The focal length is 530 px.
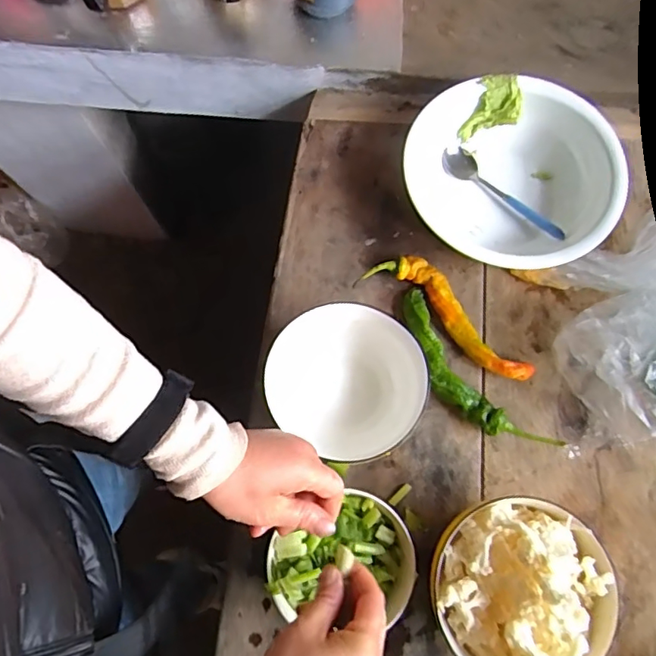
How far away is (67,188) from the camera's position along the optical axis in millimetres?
1128

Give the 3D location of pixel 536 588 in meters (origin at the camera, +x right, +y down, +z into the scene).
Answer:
(0.162, 0.202, 0.414)

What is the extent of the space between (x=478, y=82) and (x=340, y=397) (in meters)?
0.38

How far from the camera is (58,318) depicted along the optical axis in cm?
32.4

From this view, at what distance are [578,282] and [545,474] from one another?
8.31 inches

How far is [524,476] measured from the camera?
55.2 cm

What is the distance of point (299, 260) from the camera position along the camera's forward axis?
2.035 ft

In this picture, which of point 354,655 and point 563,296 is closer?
point 354,655

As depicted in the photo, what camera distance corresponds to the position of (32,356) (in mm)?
314

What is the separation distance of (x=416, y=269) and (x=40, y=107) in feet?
2.31

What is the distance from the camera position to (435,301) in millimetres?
590

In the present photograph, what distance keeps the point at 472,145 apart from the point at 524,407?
0.31 meters

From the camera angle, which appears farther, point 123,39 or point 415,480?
point 123,39

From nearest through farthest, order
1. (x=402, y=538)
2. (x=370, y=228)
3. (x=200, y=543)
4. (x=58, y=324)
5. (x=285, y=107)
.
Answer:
(x=58, y=324) < (x=402, y=538) < (x=370, y=228) < (x=285, y=107) < (x=200, y=543)

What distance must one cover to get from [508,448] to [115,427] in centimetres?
39.4

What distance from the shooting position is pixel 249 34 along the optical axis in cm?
67.4

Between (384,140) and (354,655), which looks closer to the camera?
(354,655)

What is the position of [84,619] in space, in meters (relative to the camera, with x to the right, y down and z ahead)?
(-0.129, 0.155, 0.285)

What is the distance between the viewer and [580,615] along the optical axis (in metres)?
0.41

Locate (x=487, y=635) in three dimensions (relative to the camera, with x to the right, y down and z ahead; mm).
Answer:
(129, 248, 433)

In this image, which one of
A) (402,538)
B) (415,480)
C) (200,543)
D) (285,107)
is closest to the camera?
(402,538)

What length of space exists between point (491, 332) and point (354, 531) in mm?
260

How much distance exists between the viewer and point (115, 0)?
66.3 centimetres
